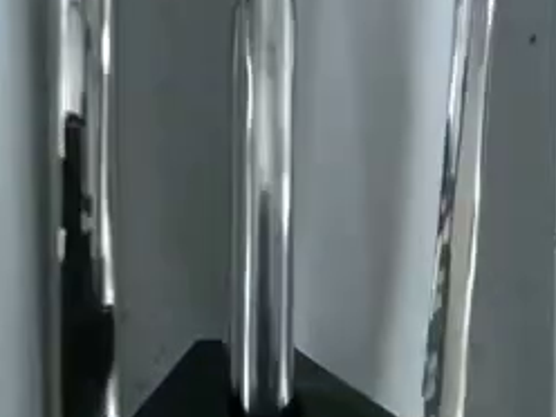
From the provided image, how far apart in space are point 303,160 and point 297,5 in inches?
1.00

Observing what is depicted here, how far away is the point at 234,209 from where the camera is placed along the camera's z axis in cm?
12.2

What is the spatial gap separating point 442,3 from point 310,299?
0.179ft

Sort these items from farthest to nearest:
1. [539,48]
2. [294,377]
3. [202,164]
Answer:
1. [539,48]
2. [202,164]
3. [294,377]

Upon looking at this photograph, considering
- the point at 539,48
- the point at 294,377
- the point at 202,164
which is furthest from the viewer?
the point at 539,48

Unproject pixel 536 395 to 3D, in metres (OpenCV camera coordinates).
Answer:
(0.049, 0.036, 0.146)

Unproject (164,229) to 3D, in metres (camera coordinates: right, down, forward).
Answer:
(-0.018, 0.003, 0.116)

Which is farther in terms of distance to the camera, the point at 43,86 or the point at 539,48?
the point at 539,48

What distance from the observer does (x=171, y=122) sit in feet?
0.385

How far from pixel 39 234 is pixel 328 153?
5.0cm

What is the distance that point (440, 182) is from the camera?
0.134 metres

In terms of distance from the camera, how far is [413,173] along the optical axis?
0.129 m

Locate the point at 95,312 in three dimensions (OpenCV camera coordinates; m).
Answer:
(-0.029, 0.017, 0.112)

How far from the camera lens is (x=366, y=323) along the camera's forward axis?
128 mm

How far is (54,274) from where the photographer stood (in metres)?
0.110

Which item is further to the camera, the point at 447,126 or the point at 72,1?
the point at 447,126

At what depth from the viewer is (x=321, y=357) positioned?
12.7cm

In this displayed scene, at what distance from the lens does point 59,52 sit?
10.9cm

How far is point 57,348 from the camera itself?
11.0 centimetres

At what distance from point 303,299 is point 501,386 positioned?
0.147ft
